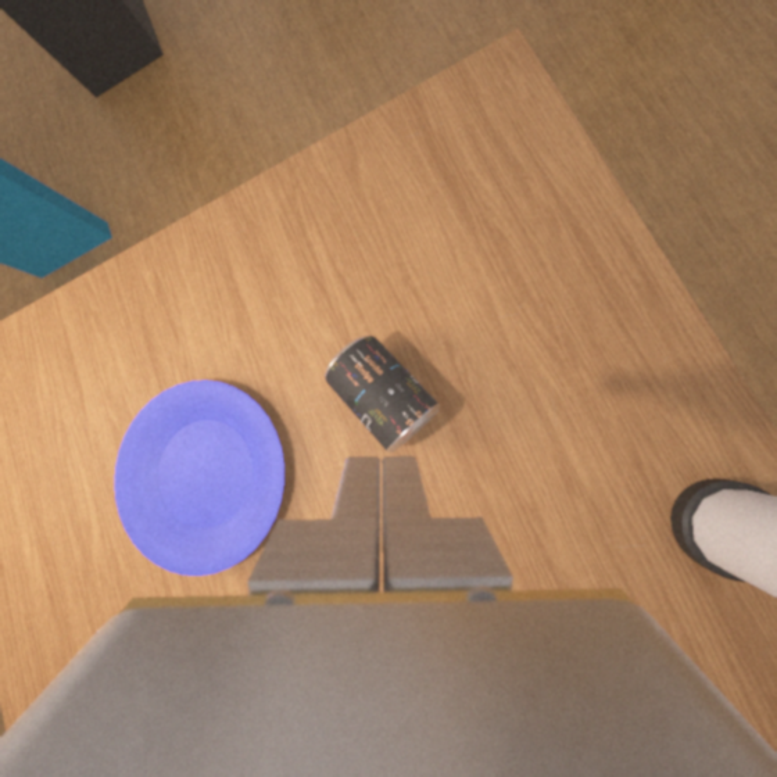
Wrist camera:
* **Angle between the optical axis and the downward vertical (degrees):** 12
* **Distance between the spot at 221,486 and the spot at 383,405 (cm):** 25
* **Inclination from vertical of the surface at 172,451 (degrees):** 89
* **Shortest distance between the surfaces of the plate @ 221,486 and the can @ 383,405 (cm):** 9
